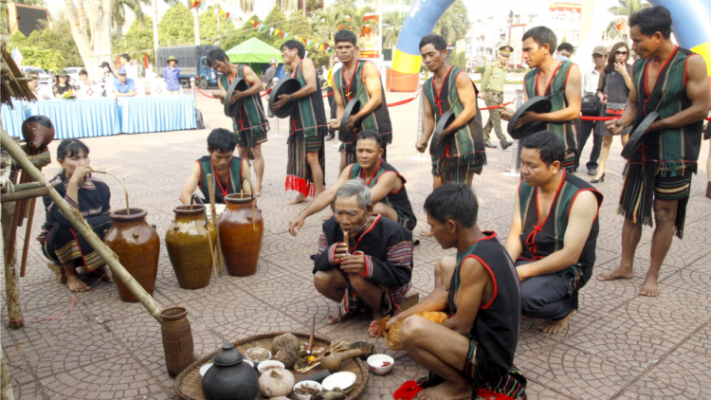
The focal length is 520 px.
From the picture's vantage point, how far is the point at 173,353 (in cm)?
265

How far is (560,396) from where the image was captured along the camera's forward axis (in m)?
2.52

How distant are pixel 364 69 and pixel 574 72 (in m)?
2.00

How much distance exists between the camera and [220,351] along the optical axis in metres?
2.35

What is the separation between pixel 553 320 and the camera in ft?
10.5

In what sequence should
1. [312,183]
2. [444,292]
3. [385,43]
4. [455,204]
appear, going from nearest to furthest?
[455,204] < [444,292] < [312,183] < [385,43]

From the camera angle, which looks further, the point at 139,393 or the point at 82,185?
the point at 82,185

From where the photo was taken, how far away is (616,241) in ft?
16.2

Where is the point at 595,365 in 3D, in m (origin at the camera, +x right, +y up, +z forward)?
(1.30, -0.89, 2.81)

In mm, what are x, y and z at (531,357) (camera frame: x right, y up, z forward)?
(976, -876, 2893)

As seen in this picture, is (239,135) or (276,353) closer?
(276,353)

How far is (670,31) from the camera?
3502 millimetres

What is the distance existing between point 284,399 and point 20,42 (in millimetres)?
36738

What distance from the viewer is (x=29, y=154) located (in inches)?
128

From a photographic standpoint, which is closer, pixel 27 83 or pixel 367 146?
pixel 27 83

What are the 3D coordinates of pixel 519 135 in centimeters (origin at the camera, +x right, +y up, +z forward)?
(138, 55, 438)

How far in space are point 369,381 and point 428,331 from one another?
55cm

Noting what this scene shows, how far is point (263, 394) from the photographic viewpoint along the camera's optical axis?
7.96 ft

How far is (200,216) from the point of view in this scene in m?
3.75

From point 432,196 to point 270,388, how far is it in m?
1.15

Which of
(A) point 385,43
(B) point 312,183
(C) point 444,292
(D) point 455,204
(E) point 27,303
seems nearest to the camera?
(D) point 455,204

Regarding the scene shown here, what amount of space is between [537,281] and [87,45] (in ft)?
64.5

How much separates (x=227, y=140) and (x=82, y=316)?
1.65 metres
